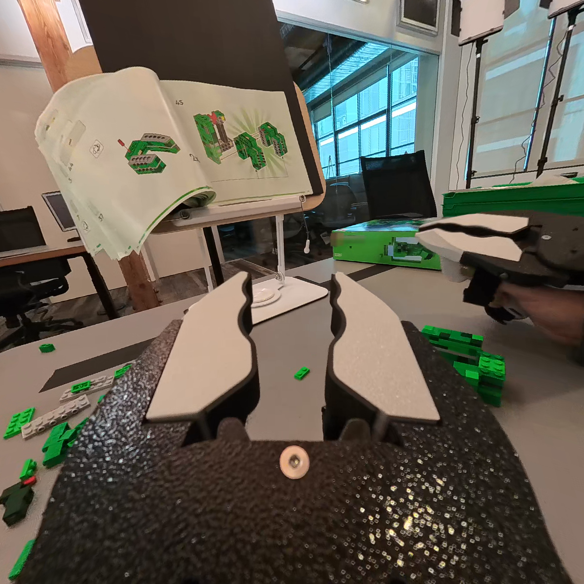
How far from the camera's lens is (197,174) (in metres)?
0.291

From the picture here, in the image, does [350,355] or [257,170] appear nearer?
[350,355]

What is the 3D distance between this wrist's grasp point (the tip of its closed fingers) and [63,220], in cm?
281.0

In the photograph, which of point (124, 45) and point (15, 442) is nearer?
point (15, 442)

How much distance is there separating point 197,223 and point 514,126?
182.27 inches

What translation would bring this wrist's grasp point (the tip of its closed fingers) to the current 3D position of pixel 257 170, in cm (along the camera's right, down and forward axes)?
(-5.4, -18.1, 24.0)

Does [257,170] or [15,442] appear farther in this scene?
[257,170]

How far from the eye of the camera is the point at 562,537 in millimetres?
120

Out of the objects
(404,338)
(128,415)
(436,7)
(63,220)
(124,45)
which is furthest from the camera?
(436,7)

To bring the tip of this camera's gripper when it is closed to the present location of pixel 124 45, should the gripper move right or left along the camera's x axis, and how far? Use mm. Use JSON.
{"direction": "left", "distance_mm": 214}

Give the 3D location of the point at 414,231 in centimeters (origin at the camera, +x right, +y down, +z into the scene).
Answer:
(24.5, -12.1, 49.0)

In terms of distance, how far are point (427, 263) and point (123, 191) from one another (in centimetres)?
51.2

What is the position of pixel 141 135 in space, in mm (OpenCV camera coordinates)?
(-171, -178, 279)

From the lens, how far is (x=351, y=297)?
0.347 ft

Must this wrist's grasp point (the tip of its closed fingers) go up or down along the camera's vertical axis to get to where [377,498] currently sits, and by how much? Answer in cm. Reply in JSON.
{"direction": "down", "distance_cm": 4.7}

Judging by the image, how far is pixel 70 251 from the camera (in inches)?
47.57

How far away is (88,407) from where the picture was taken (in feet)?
0.805

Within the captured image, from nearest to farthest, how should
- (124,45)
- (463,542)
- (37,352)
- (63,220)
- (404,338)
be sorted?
(463,542) < (404,338) < (124,45) < (37,352) < (63,220)

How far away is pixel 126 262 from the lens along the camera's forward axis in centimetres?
207.7

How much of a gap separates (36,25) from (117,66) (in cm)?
233.8

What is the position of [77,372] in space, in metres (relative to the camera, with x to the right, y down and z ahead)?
(-0.268, 0.100, 0.306)

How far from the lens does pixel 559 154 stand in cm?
292.9

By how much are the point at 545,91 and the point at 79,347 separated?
4828 mm

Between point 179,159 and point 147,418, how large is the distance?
1.004 feet

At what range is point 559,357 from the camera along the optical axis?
231 millimetres

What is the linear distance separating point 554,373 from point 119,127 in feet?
1.646

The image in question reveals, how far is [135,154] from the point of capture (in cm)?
27.7
